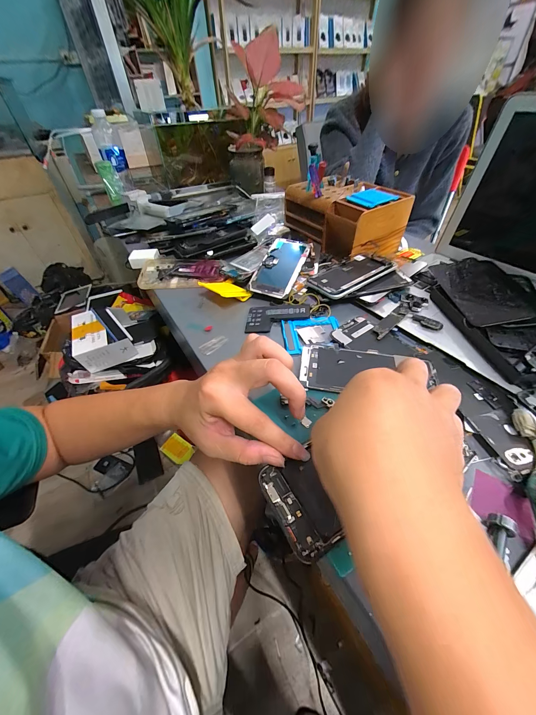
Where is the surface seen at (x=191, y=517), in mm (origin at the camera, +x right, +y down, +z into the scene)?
(-119, 248, 410)

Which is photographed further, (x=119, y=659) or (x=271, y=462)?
(x=119, y=659)

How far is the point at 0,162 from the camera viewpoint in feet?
4.937

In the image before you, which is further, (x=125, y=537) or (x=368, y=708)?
(x=368, y=708)

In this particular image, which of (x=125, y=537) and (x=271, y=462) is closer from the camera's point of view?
(x=271, y=462)

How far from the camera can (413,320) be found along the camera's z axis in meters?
0.378

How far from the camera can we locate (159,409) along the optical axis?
0.961 ft

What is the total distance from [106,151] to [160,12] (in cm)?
40.2

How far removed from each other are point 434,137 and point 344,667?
130.9cm

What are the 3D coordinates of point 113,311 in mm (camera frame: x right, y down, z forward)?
(-499, -150, 857)

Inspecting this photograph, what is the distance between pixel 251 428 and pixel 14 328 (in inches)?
76.31

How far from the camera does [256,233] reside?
1.855 feet

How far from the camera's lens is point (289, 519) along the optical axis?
20.9 centimetres

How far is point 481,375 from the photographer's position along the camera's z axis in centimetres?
31.2

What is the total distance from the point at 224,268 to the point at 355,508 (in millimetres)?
471

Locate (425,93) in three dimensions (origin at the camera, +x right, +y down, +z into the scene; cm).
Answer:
(35.8, -59.8, 60.2)

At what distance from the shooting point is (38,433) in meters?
0.331

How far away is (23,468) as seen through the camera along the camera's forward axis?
30.1 centimetres

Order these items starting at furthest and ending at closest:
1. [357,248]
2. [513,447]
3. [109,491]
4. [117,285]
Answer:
1. [117,285]
2. [109,491]
3. [357,248]
4. [513,447]

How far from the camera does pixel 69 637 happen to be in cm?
24.2

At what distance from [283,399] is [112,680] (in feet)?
0.981

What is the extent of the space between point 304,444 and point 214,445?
83 millimetres

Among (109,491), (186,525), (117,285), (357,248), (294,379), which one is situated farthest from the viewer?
(117,285)
